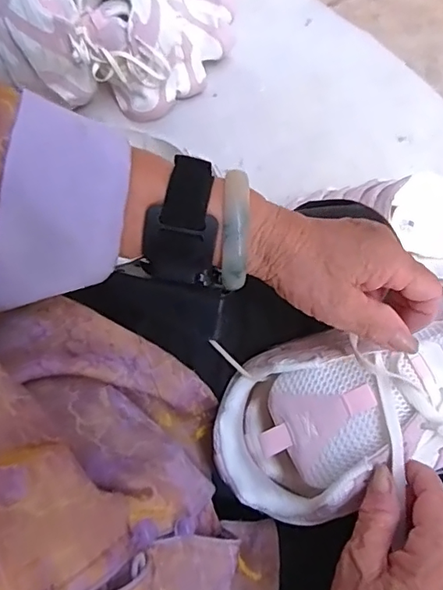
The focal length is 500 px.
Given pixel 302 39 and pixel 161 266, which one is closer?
pixel 161 266

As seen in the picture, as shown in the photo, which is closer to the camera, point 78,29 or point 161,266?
point 161,266

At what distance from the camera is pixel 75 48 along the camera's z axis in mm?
790

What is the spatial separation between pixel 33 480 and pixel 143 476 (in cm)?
10.6

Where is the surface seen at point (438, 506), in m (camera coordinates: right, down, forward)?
(0.123, 0.117, 0.273)

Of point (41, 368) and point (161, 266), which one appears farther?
point (41, 368)

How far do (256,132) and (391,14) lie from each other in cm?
36.3

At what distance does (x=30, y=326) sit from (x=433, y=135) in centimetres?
73.5

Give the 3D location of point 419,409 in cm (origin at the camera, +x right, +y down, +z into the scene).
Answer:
(13.0, 7.3, 31.4)

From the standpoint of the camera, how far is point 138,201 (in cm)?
25.7

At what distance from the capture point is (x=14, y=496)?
199 millimetres

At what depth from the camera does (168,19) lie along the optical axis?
83.2 cm

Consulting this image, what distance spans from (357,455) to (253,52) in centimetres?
81.4

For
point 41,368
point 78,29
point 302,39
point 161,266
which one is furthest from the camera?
point 302,39

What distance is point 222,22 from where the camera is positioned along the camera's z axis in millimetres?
855

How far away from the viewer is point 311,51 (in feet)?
2.958

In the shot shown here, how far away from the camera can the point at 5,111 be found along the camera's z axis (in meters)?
0.248

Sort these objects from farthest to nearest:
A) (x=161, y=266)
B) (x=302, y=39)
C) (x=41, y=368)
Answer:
(x=302, y=39)
(x=41, y=368)
(x=161, y=266)

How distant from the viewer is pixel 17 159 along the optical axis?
242 millimetres

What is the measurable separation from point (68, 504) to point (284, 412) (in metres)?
0.167

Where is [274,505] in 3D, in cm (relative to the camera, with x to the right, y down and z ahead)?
(3.9, 14.0, 34.9)

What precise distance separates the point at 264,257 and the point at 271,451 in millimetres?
149

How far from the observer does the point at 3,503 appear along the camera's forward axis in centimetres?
19.4
